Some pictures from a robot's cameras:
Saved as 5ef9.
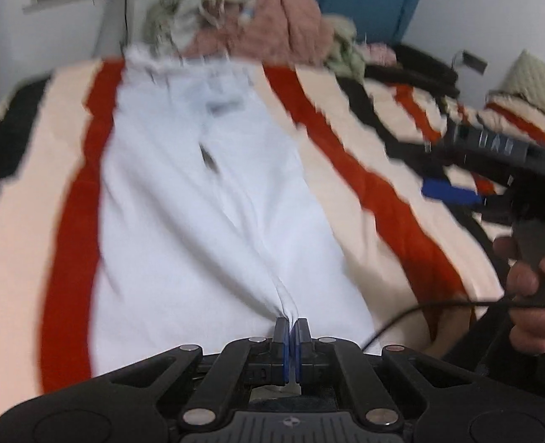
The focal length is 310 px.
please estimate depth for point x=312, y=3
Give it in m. 1.204 m
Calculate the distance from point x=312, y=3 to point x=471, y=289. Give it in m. 1.420 m
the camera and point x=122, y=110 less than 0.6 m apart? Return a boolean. true
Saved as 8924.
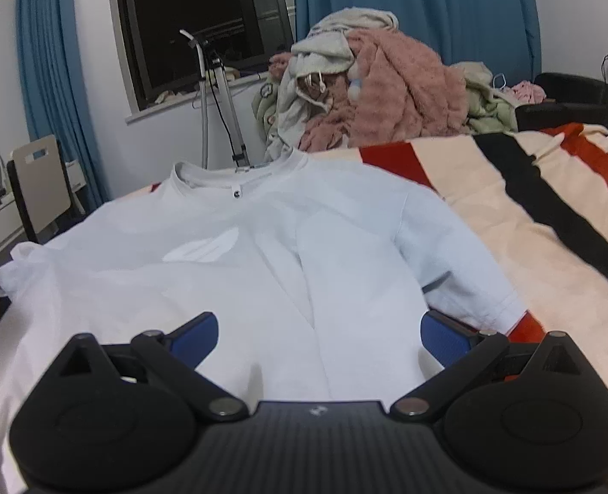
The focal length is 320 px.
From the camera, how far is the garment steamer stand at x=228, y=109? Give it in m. 1.232 m
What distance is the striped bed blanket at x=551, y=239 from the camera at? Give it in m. 0.273 m
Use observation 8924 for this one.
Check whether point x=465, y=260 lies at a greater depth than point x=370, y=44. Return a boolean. false
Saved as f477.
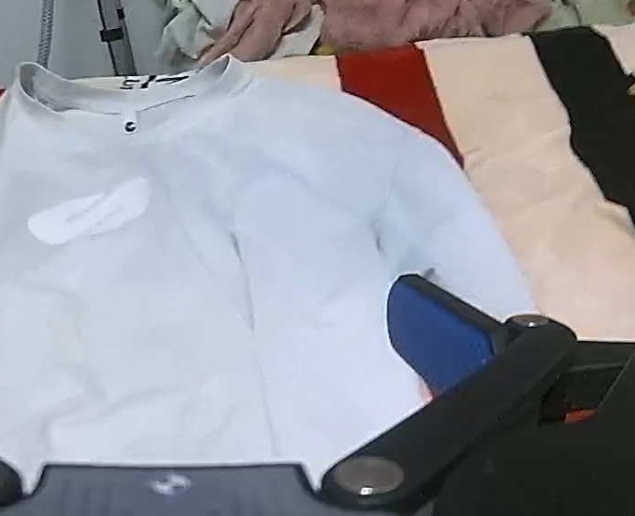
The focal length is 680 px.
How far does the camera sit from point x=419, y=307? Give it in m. 0.126 m
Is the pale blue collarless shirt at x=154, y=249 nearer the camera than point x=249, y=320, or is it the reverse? point x=249, y=320
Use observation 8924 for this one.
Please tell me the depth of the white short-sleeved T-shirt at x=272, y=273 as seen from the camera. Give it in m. 0.276 m
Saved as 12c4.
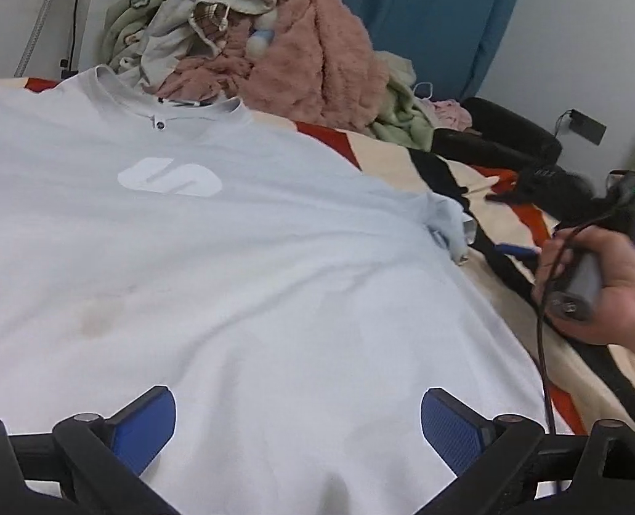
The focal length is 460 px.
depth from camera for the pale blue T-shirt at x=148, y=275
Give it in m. 0.283 m
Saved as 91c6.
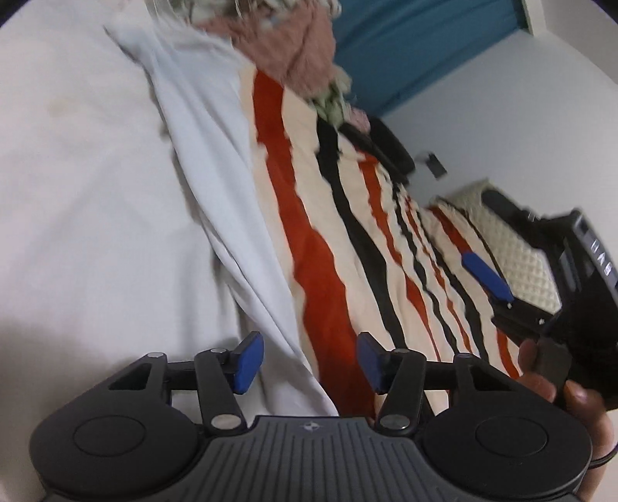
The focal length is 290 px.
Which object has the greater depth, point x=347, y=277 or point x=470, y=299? point x=470, y=299
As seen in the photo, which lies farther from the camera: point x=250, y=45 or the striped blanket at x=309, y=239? point x=250, y=45
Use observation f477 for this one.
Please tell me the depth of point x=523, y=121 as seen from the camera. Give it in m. 0.566 m
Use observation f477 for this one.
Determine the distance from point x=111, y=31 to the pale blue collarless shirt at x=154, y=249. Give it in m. 1.137 m
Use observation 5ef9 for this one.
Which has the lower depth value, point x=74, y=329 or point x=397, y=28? point x=74, y=329
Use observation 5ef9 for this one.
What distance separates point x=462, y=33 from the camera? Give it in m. 1.422 m
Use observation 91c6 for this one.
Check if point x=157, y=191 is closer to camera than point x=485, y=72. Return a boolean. true
